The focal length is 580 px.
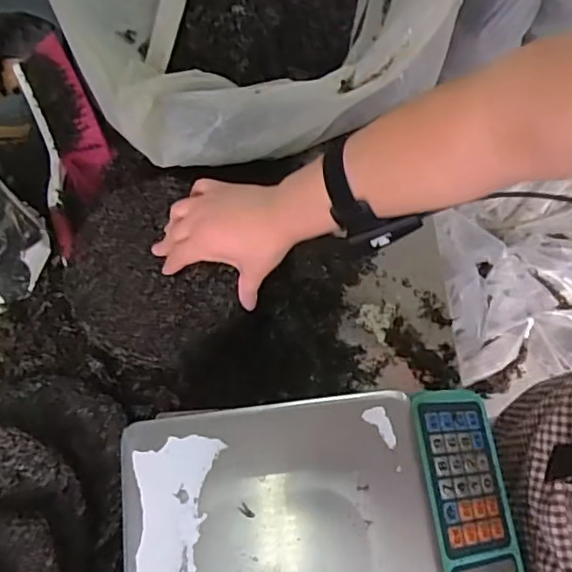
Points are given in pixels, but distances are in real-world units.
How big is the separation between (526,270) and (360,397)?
69.4 centimetres

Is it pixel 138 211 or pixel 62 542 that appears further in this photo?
pixel 138 211

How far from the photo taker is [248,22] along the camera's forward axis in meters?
0.757

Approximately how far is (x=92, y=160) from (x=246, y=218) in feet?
1.047

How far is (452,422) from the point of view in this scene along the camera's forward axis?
1.647 feet

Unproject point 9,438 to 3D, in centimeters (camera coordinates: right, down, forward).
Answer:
(-28.7, 15.8, 59.8)

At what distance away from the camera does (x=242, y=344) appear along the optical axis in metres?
0.654

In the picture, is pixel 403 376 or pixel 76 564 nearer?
pixel 76 564

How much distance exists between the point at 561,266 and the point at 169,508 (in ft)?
3.038

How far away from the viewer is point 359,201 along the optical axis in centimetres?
47.4

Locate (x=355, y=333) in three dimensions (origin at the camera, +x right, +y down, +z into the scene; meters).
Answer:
(0.082, 0.056, 0.679)

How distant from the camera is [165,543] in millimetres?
433

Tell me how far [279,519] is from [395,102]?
1.769ft

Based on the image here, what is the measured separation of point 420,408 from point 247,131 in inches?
13.73

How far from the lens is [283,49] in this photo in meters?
0.775

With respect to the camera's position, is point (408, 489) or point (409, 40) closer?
point (408, 489)

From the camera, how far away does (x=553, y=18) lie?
1162 millimetres

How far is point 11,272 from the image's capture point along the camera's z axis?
0.633m

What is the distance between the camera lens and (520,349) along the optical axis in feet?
3.617

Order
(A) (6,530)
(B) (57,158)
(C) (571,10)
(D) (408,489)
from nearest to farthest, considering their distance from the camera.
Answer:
(D) (408,489) → (A) (6,530) → (B) (57,158) → (C) (571,10)

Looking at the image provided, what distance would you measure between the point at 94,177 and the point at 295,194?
35.5cm

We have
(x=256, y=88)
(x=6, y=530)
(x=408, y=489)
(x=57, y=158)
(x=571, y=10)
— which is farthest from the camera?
(x=571, y=10)

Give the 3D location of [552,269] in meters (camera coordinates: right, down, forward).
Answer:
(0.508, -0.031, 1.103)
